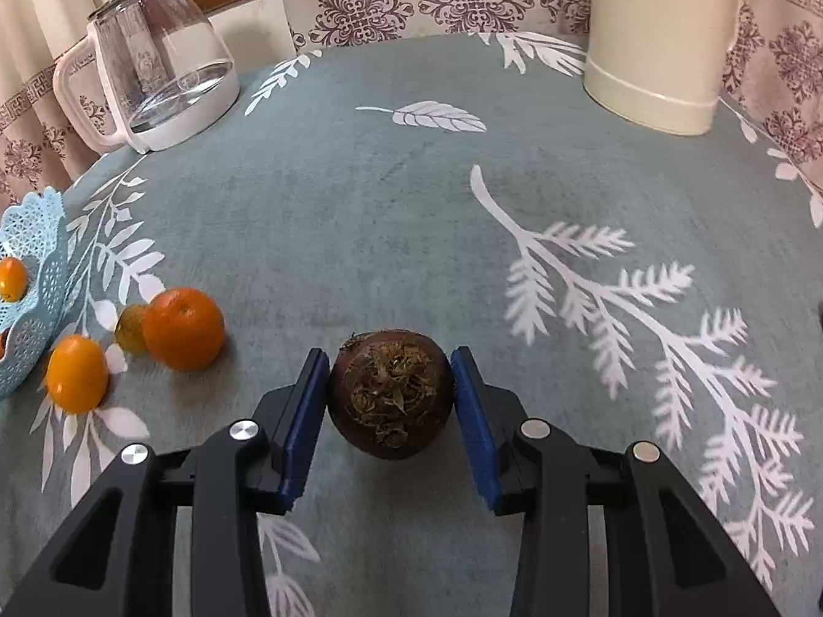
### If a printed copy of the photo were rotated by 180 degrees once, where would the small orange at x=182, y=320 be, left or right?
right

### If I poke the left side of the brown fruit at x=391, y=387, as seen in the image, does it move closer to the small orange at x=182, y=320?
no

